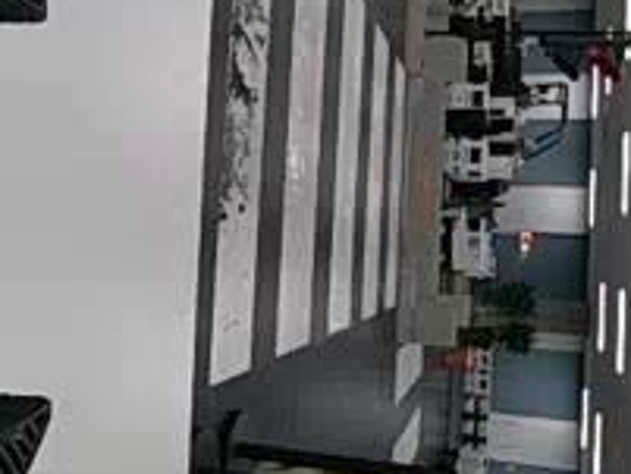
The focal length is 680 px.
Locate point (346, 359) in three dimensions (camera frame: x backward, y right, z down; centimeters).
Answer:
(-469.1, 20.7, 82.7)

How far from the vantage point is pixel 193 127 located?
0.67 m

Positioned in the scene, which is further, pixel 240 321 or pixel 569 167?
pixel 569 167

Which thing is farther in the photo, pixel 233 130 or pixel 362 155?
pixel 362 155

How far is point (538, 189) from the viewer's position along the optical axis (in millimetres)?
14640

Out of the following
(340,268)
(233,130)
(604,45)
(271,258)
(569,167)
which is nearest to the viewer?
(233,130)

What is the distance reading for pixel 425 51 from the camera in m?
6.68

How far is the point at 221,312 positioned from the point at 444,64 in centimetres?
490.9

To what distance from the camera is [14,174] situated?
43.6 cm

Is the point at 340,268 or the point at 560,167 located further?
the point at 560,167

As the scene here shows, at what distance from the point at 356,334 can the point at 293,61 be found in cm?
230.2

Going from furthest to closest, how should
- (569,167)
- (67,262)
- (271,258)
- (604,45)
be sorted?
1. (569,167)
2. (604,45)
3. (271,258)
4. (67,262)

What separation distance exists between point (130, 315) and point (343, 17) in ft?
12.71

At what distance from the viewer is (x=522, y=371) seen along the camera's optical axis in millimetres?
14776

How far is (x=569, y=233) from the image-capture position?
14.45 meters

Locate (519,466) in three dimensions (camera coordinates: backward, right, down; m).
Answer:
(-14.569, 4.243, 4.773)

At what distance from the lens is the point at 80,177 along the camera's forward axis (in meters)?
0.50

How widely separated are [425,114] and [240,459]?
17.011 ft

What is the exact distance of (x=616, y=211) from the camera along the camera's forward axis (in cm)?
1108.6

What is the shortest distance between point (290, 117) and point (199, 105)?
2653 millimetres

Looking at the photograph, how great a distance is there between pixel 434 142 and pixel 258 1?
497.4cm

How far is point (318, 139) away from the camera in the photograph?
3.80 meters

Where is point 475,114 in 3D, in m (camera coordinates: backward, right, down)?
(-9.161, 2.141, -1.656)
